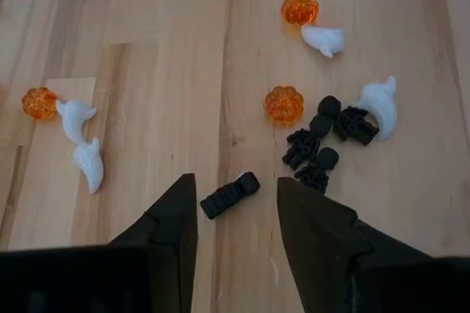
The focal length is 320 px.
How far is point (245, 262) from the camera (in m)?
0.18
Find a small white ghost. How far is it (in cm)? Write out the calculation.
Pixel: (325, 39)
Opposite edges: (304, 39), (344, 44)
Size in pixels = √((344 - 304)² + (44 - 39)²) = 40 px
Physical size ≈ 2.4 cm
Depth = focal length × physical size / size in pixels = 320 × 2.4 / 40 = 19.2 cm
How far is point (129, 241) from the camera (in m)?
0.06
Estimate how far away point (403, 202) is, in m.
0.17
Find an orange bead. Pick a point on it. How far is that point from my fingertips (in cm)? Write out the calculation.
Where the fingertips would meet: at (254, 194), depth ≈ 11.0 cm
Orange bead: at (283, 100), depth ≈ 18.9 cm
Forward = object depth - fingertip depth = 18.9 - 11.0 = 7.9 cm
Right of the fingertips ≈ 2.5 cm
Down from the fingertips ≈ -4.1 cm
Distance = √(forward² + right² + down²) = √(7.9² + 2.5² + (-4.1)²) = 9.2 cm
